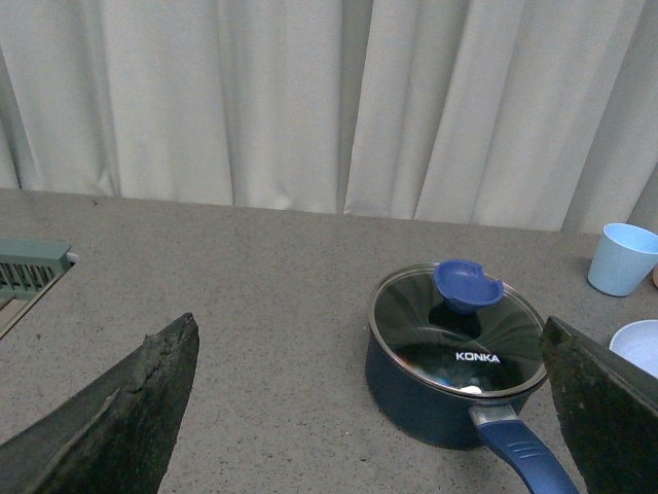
Prompt: Let me know the depth of the spot at 563,267.
(A) 2301 mm (B) 333 mm (C) 1208 mm (D) 635 mm
Response: D

Prompt: Let me know the depth of the spot at 256,179.
(A) 707 mm (B) 1034 mm
Response: A

Prompt: Let me know the depth of the spot at 37,235.
(A) 614 mm (B) 1004 mm
Response: A

Prompt: Let me know the depth of the spot at 187,363.
(A) 42 mm (B) 29 mm (C) 91 mm (D) 62 mm
Response: C

Prompt: Let me know the depth of the spot at 548,60.
(A) 573 mm (B) 987 mm
Response: A

Prompt: Let me know the depth of the spot at 392,268.
(A) 1022 mm (B) 601 mm
Response: B

Prompt: Work out how far the spot at 187,363 is from the spot at 270,250.
(A) 375 mm (B) 266 mm (C) 528 mm
Response: C

